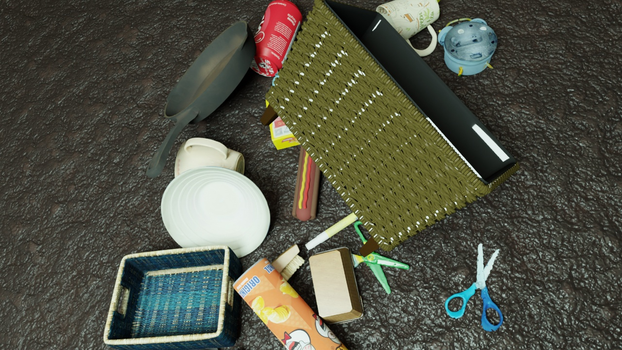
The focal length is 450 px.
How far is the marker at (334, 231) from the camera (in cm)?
73.7
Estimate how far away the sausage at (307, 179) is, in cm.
76.8
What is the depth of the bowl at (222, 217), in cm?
74.4
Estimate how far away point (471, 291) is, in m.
0.653
